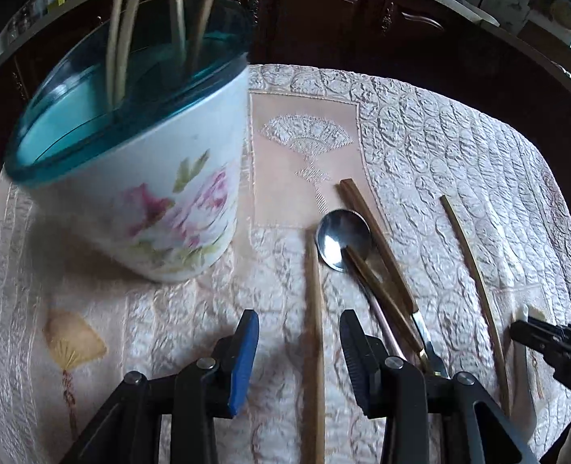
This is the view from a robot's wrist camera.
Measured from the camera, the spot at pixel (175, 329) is thirteen centimetres away.
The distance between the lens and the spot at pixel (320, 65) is sixty-seven centimetres.
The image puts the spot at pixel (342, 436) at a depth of ten centimetres.
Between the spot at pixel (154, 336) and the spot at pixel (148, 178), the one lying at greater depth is the spot at pixel (154, 336).
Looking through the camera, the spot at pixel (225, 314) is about fourteen centimetres away.
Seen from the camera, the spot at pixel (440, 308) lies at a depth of fifteen centimetres.
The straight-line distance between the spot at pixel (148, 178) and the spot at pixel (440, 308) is nineteen centimetres.
